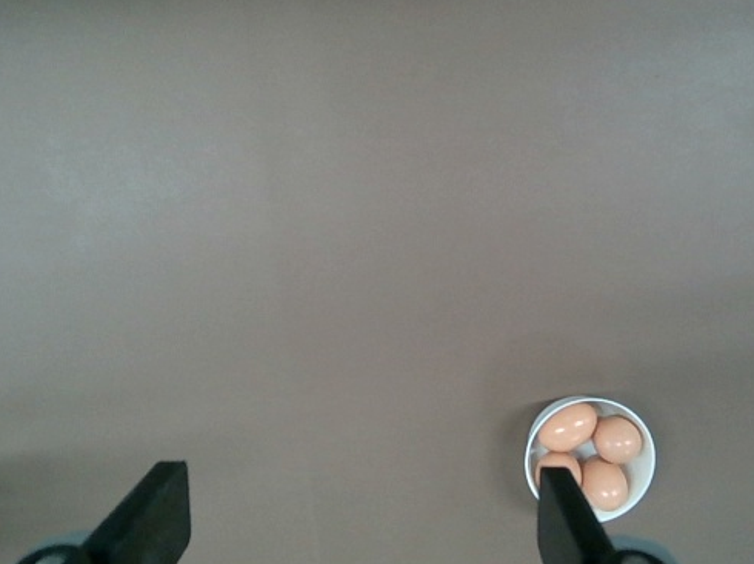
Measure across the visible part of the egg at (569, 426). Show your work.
Real size ~ 5.7 cm
Edges: (543, 445), (594, 410)
Apparent size = sqrt((594 - 543)**2 + (445 - 410)**2) = 62 px
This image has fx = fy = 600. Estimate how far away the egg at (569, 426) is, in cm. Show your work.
Distance = focal length * real size / apparent size = 600 * 5.7 / 62 = 55.2 cm
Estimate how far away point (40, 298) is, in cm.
58.2
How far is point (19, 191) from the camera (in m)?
0.573
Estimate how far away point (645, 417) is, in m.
0.584
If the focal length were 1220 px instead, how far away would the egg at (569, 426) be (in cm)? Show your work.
Distance = focal length * real size / apparent size = 1220 * 5.7 / 62 = 112.2 cm
